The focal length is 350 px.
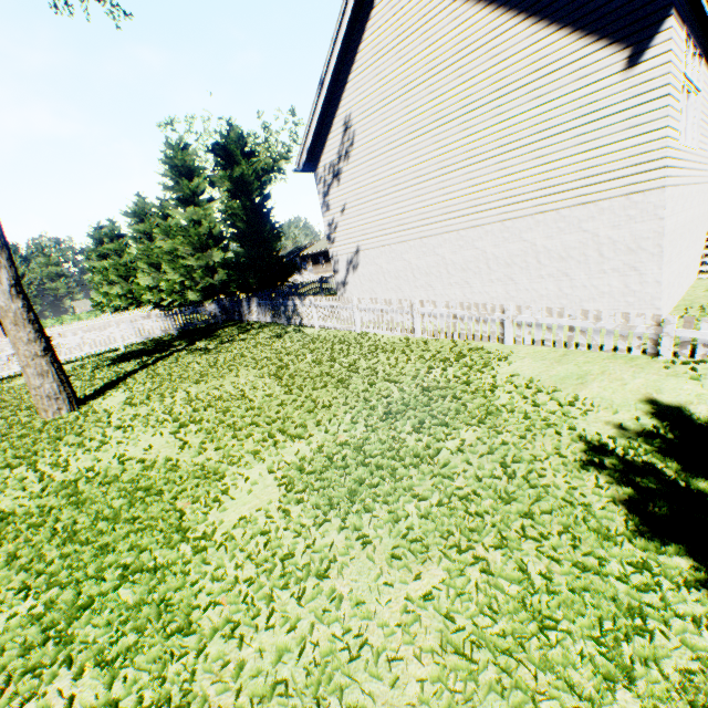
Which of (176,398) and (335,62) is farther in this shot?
(335,62)

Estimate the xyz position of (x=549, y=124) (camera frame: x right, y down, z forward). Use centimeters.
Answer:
(419, -493, 760)

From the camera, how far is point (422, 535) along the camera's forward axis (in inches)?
128

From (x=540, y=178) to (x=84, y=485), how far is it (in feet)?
34.1

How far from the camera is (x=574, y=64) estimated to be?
700 cm

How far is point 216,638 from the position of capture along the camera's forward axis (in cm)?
266

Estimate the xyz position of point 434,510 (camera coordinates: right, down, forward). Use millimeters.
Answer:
(794, 1550, 3506)

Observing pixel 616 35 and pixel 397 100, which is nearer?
pixel 616 35

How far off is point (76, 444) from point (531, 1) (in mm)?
12503

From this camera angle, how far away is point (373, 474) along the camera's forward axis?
4.15 meters

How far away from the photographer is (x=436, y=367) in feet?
23.3

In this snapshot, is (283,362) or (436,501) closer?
(436,501)

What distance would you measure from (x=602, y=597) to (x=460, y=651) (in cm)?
111

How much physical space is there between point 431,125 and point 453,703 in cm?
1113

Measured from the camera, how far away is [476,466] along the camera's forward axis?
160 inches

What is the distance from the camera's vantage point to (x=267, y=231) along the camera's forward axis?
24500 millimetres

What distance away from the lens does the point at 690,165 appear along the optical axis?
8406 mm

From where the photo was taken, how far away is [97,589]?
10.4 feet

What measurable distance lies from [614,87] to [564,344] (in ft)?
16.1

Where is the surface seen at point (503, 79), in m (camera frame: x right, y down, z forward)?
(3.37, -6.17, 7.95)

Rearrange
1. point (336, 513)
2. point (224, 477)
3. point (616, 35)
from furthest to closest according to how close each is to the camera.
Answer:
point (616, 35)
point (224, 477)
point (336, 513)

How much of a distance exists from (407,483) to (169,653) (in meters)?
2.43

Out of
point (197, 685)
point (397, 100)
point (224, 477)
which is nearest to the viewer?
point (197, 685)
